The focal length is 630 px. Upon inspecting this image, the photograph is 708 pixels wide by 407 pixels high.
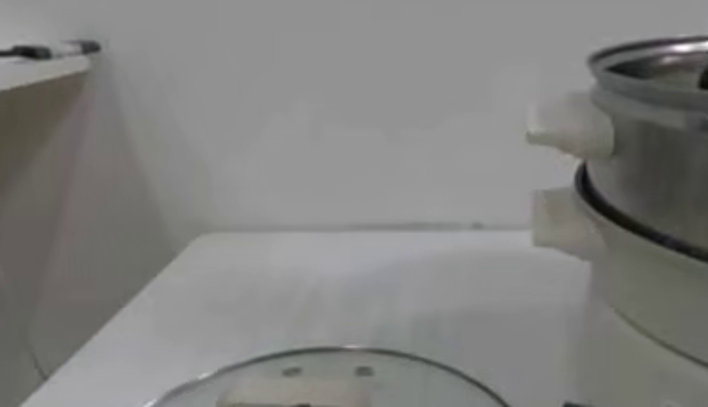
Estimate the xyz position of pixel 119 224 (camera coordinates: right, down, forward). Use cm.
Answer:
(-28.6, 2.8, 79.3)

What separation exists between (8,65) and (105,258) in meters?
0.275

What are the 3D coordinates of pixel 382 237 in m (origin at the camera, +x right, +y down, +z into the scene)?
(0.033, 0.040, 0.707)

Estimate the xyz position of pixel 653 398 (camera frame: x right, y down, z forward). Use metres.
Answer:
(0.160, 0.103, 0.314)

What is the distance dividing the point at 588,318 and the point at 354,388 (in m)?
0.159

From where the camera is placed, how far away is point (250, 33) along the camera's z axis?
0.692 m

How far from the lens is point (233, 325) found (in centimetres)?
54.7

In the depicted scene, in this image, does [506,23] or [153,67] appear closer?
[506,23]

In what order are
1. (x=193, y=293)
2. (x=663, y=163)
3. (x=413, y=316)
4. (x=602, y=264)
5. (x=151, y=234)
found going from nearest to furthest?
(x=663, y=163)
(x=602, y=264)
(x=413, y=316)
(x=193, y=293)
(x=151, y=234)

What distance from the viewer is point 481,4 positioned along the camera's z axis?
638 millimetres

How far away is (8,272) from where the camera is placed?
844 millimetres

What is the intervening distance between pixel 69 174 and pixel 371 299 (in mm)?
429

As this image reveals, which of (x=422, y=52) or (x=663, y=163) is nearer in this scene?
(x=663, y=163)

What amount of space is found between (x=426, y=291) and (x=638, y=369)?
26.9 centimetres

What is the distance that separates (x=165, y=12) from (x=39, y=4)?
0.141m

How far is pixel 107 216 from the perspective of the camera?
793 mm

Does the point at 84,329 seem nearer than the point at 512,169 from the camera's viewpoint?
No

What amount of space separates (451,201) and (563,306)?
0.708 feet

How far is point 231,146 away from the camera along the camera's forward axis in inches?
28.96

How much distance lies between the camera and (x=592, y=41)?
0.627 m

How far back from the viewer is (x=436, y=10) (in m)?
0.649

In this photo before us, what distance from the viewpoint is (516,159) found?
0.680 metres

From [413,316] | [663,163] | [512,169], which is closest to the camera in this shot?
[663,163]
